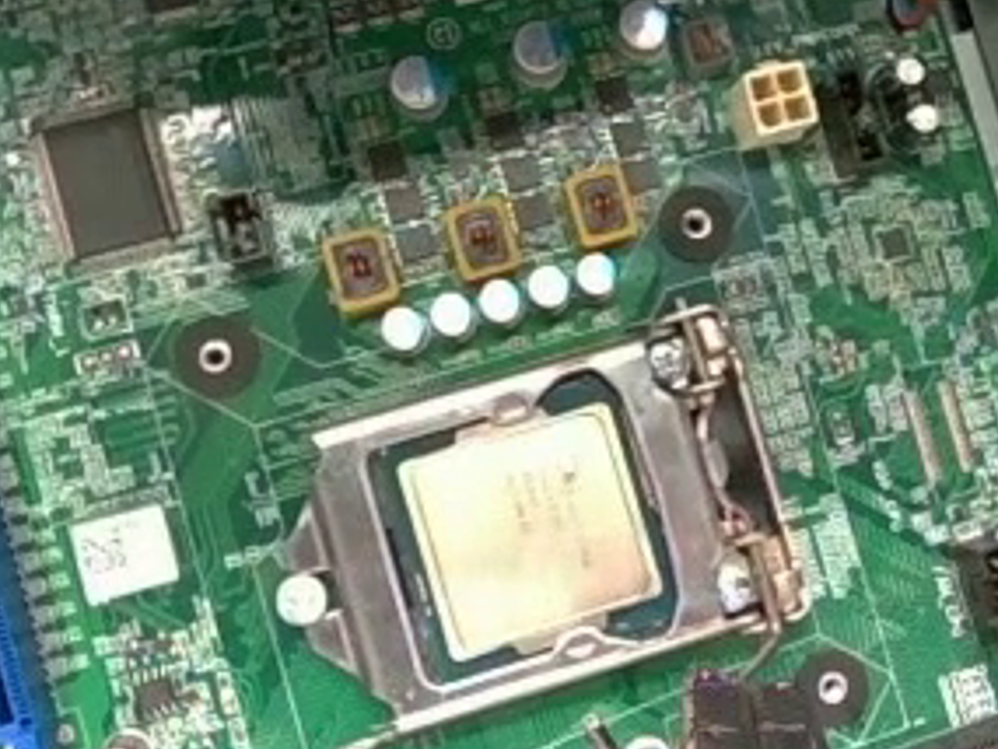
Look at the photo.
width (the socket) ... 4.6 cm
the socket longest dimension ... 6.9 cm
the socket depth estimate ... 20.3 cm
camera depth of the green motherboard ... 20.1 cm
